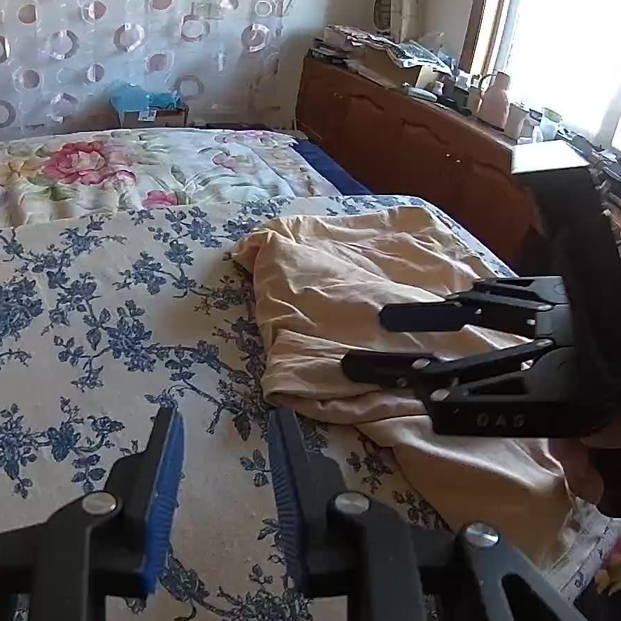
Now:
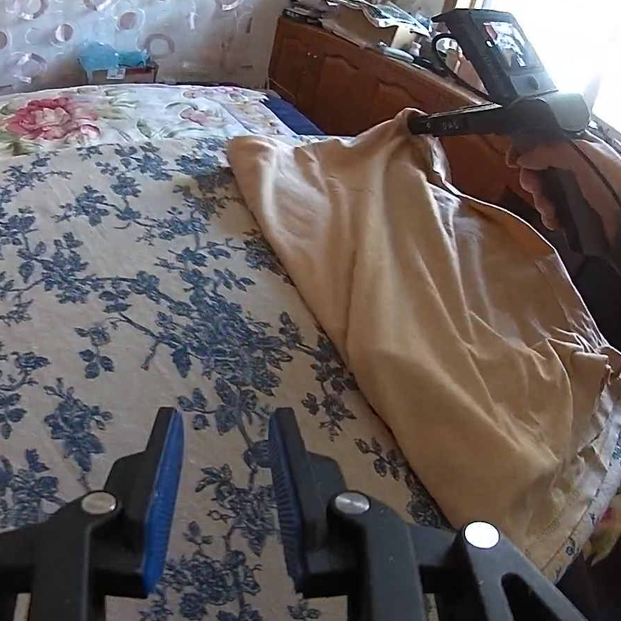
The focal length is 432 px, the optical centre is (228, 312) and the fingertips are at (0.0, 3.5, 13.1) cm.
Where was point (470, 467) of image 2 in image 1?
[489, 511]
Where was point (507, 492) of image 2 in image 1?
[521, 533]
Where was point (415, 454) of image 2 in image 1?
[443, 505]
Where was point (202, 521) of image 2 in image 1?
[264, 564]
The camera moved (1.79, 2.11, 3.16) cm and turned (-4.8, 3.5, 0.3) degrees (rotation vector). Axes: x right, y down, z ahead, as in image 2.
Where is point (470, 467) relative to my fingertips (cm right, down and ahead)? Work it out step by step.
Match in image 1: (489, 511)
Lens distortion: too large to triangulate
Estimated depth ~ 17.7 cm
Right of the camera ~ 11.9 cm
Down from the camera ~ 7.6 cm
Offset = (right, down, depth) - fingertips = (11.9, 7.6, 17.7) - (0.0, 3.5, 13.1) = (11.9, 4.1, 4.6) cm
Between the fingers? no
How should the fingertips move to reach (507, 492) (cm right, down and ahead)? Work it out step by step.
Match in image 1: (521, 533)
Lens distortion: too large to triangulate
Estimated depth ~ 16.5 cm
Right of the camera ~ 13.7 cm
Down from the camera ~ 8.8 cm
Offset = (right, down, depth) - fingertips = (13.7, 8.8, 16.5) - (0.0, 3.5, 13.1) = (13.7, 5.3, 3.4) cm
Between the fingers? no
